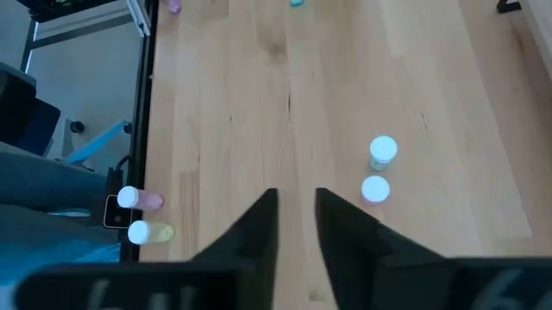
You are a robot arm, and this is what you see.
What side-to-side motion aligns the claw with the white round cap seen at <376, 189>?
8.9 centimeters right
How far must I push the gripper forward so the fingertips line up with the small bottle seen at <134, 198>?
approx. 20.9 centimeters
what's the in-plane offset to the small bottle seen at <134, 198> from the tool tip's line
18.8 centimeters left, 12.2 centimeters down
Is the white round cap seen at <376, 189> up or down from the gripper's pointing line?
down
